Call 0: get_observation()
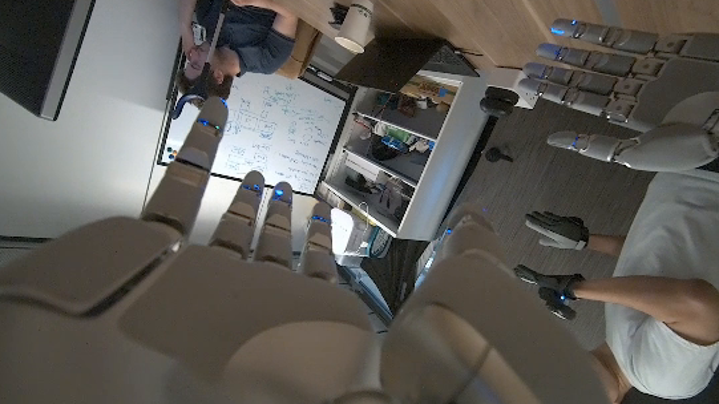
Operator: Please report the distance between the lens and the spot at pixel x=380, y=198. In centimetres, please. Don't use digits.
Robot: two hundred twenty-seven centimetres
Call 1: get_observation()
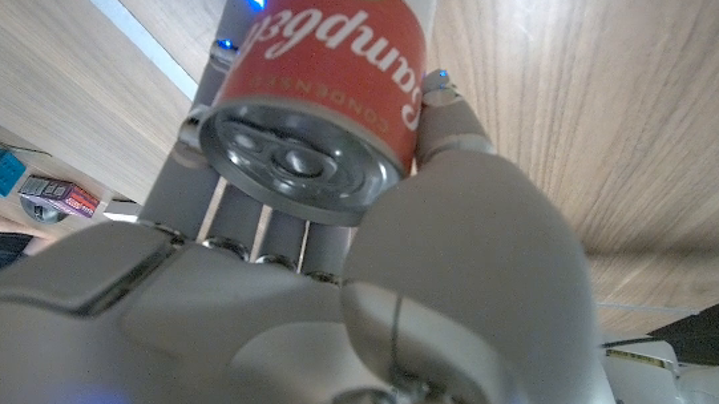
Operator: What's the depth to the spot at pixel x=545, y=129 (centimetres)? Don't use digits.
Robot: twenty-one centimetres
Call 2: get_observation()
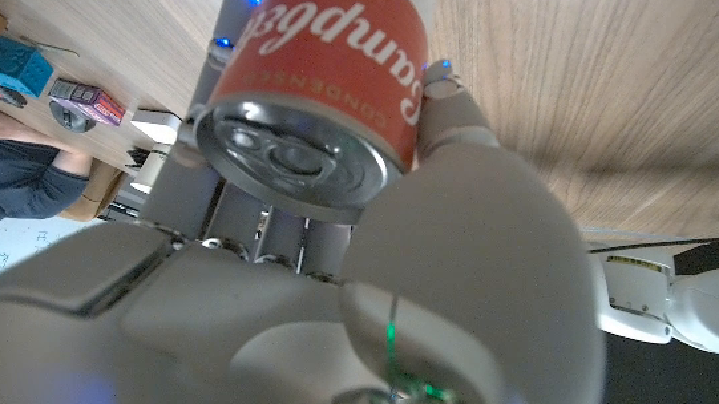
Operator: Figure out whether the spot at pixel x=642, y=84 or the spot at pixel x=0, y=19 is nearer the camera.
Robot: the spot at pixel x=642, y=84
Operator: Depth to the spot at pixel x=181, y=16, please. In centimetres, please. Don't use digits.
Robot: twenty-five centimetres
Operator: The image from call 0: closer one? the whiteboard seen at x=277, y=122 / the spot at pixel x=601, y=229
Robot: the spot at pixel x=601, y=229
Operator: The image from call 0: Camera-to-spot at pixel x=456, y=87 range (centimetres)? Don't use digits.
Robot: one hundred seventy-nine centimetres
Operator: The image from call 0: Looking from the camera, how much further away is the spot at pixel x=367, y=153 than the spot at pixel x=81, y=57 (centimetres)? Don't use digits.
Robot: one hundred nine centimetres
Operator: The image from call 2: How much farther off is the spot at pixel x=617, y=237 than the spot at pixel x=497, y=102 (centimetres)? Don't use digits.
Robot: twenty-five centimetres
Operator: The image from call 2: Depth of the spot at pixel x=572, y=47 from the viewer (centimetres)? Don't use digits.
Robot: twenty-two centimetres
